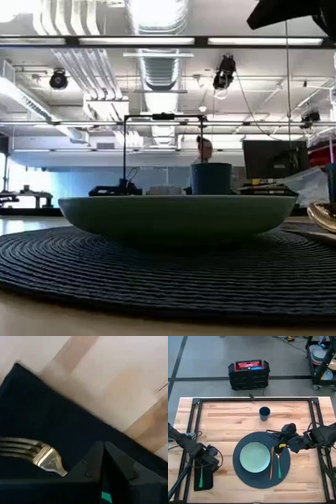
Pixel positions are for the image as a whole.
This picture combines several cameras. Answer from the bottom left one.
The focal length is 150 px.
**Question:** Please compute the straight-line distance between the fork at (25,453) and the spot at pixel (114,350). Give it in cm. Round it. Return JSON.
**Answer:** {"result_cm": 12}

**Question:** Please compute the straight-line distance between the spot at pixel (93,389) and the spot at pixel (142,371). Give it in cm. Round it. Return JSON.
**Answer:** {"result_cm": 4}

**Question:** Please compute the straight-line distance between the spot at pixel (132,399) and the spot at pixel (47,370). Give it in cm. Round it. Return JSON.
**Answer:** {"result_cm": 8}

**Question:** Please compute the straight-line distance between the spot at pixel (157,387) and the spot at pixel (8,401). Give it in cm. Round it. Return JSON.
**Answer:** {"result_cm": 13}

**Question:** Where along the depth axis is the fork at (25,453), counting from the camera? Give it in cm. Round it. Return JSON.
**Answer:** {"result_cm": 15}

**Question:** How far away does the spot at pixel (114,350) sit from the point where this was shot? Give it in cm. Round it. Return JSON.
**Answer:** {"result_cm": 12}

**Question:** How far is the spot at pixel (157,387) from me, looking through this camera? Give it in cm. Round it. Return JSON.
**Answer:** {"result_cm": 13}

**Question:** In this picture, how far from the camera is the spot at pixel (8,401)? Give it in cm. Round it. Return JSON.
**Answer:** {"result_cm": 13}

